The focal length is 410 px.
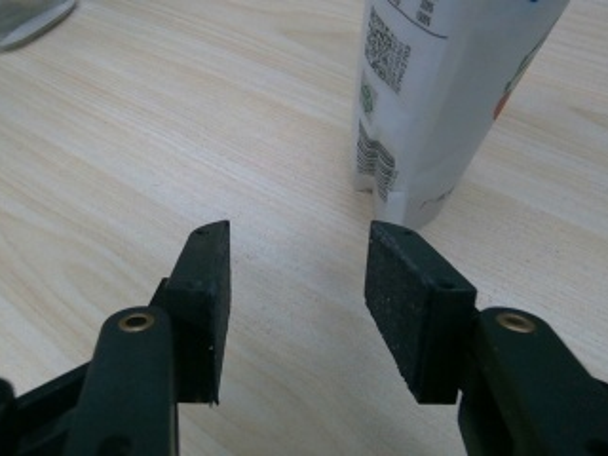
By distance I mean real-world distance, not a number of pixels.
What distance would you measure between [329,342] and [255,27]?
0.623 ft

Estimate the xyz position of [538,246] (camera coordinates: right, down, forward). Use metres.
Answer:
(0.092, 0.007, 0.172)

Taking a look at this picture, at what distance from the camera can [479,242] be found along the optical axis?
0.564 ft

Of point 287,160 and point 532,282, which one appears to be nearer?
point 532,282

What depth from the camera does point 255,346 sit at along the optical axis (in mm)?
146

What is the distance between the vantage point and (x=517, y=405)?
5.5cm

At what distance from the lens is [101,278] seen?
15.6 cm

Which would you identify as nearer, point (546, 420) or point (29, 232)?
point (546, 420)

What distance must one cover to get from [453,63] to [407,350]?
0.214 feet

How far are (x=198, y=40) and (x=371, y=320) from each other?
0.611 ft

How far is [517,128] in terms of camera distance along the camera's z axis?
0.204 m

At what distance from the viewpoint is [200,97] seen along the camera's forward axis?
0.210 metres

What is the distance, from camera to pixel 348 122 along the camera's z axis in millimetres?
204

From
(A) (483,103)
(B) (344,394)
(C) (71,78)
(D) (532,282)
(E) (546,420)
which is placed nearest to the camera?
(E) (546,420)

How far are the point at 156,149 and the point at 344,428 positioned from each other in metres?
0.144

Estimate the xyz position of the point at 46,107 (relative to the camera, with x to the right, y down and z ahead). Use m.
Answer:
(-0.136, -0.064, 0.205)

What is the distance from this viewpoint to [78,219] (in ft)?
0.559

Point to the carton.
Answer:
(441, 94)
